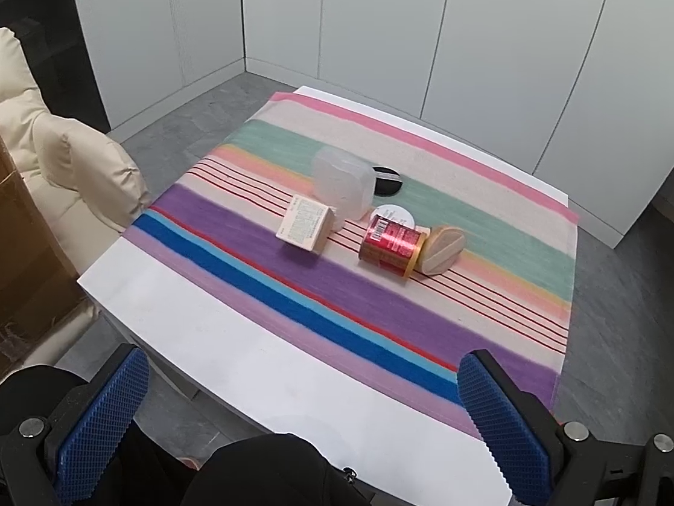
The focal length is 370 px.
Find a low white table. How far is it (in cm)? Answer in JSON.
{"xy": [274, 375], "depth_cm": 34.9}
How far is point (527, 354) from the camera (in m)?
0.356
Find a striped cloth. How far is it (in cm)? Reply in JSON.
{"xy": [238, 259], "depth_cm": 43.2}
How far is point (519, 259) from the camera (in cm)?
44.0
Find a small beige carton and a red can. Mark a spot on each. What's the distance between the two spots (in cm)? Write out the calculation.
Small beige carton: at (305, 223), depth ≈ 39.6 cm
Red can: at (390, 244), depth ≈ 38.9 cm
Offset across the image ≈ 9.3 cm
Depth offset = 39.6 − 38.9 = 0.7 cm
Total distance = √(offset across the image² + depth offset²) = √(9.3² + 0.7²) = 9.3 cm
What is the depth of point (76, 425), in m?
0.066
